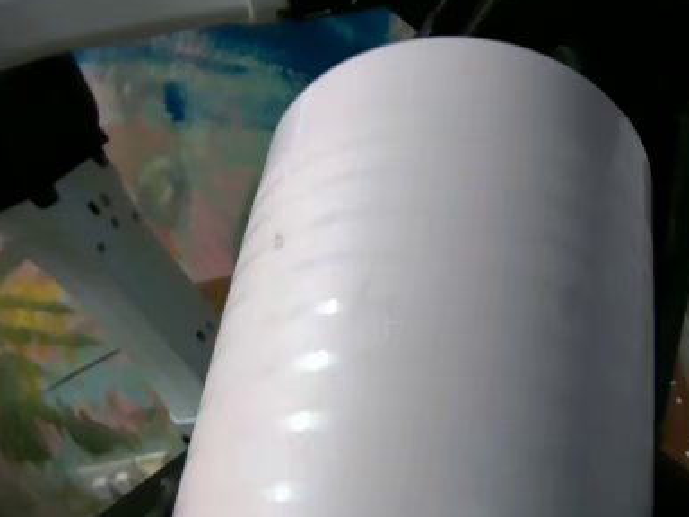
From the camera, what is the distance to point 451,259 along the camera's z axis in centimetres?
6.9

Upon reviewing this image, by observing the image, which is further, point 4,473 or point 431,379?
point 4,473

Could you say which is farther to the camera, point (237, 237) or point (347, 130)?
point (237, 237)

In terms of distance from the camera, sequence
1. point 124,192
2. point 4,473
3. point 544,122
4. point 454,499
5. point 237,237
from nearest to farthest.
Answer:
1. point 454,499
2. point 544,122
3. point 124,192
4. point 237,237
5. point 4,473

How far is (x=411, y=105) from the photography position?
82 millimetres

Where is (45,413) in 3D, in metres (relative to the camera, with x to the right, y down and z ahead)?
(-0.655, 0.346, 1.373)

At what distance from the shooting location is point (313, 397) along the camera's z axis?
0.066 meters

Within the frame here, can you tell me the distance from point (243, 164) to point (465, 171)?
0.932 m

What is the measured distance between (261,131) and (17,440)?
1.000 metres

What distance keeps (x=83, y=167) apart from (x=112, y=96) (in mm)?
656

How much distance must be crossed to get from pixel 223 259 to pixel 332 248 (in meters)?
1.032

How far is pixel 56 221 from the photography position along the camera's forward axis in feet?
1.100

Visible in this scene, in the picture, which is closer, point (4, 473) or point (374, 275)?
point (374, 275)

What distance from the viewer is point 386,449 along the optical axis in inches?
2.36

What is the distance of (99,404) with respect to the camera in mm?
1350

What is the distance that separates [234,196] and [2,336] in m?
0.612

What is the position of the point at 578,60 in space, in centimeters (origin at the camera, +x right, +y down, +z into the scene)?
(5.3, -4.5, 12.7)

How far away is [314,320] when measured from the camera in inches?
2.78

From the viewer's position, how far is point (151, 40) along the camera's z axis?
89.2cm

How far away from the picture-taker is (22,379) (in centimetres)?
132.0

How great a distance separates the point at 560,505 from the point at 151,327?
350 millimetres

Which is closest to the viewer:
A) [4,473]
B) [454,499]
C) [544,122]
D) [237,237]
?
[454,499]

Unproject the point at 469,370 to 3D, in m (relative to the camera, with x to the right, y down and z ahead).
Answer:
(0.014, 0.012, 0.063)
